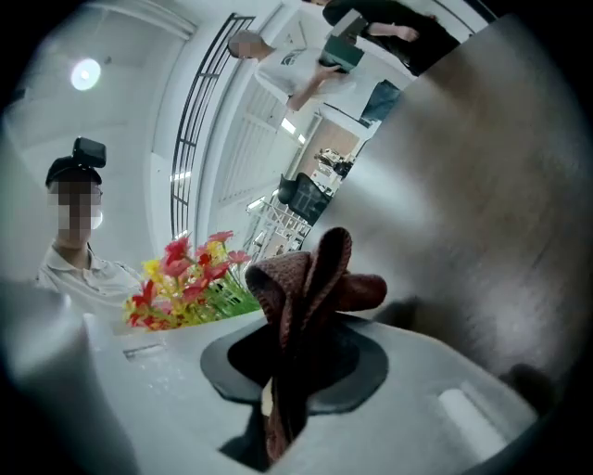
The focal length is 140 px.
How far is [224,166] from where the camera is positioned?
7.183ft

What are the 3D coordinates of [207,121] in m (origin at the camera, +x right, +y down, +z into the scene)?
(-1.382, -1.775, 1.531)

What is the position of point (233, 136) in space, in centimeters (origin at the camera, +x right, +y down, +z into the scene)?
(-104.7, -164.2, 184.1)

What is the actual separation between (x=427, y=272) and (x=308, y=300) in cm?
10.1

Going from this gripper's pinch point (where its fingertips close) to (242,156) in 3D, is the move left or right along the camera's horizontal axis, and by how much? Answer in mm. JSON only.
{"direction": "left", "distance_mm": 1227}

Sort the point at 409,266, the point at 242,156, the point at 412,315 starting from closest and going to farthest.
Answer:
the point at 412,315, the point at 409,266, the point at 242,156

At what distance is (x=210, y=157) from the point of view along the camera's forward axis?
6.274 ft

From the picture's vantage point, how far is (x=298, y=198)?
1240 millimetres

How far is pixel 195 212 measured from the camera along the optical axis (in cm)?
247.5

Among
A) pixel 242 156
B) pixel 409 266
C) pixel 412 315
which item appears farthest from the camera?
pixel 242 156

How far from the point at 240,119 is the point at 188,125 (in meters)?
1.151

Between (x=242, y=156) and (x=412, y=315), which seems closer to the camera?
(x=412, y=315)

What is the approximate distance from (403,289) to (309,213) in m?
1.233

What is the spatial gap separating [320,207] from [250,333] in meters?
1.158

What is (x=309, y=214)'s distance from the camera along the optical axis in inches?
51.41

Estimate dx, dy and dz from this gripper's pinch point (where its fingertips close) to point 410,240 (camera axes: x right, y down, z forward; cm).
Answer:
(12.4, -5.1, 1.6)

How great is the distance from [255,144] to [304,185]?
269.0 cm

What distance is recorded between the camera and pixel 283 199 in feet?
4.435

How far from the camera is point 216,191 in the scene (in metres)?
2.413

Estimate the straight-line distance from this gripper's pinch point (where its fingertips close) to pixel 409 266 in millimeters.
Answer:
115

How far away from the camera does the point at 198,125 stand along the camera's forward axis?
177.2 cm

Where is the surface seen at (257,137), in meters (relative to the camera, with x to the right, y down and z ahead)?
(-0.936, -2.306, 2.721)

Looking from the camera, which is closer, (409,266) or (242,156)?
(409,266)

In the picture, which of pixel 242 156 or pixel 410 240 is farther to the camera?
pixel 242 156

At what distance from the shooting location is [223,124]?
1.592 meters

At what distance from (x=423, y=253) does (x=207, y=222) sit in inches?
131.88
